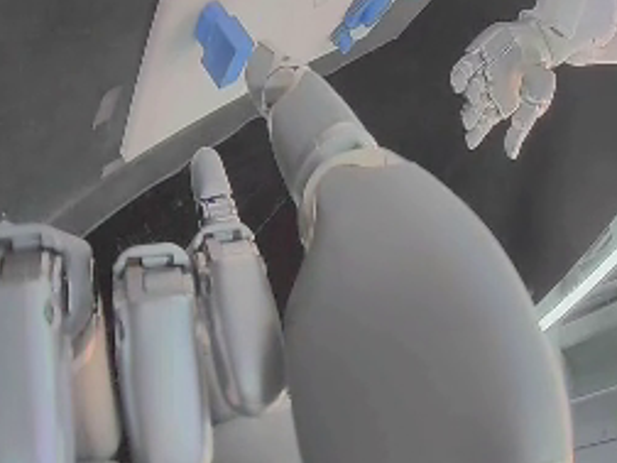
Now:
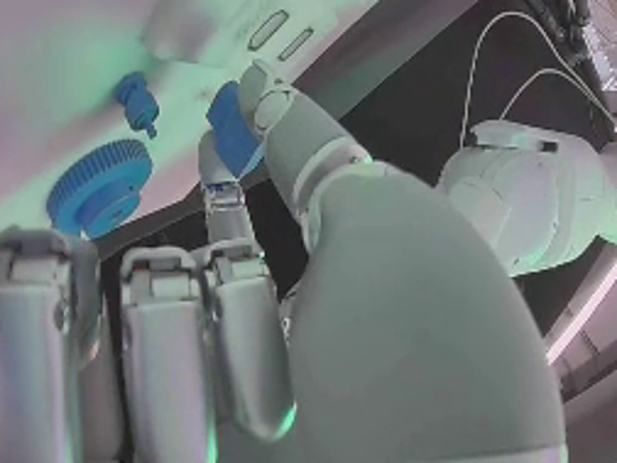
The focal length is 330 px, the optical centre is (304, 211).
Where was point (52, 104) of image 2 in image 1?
out of view
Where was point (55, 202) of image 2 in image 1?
[350, 2]
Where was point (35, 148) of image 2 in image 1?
out of view
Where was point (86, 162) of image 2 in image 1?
out of view
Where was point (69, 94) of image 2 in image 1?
out of view
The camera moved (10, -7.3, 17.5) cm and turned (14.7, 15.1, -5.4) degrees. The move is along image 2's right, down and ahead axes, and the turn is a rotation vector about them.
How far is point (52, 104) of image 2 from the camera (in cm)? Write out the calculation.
In image 1: out of view, so can't triangulate
Estimated depth ≈ 9.6 cm
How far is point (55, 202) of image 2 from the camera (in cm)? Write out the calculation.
In image 1: (350, 2)
Lens distortion: too large to triangulate
Estimated depth ≈ 14.0 cm
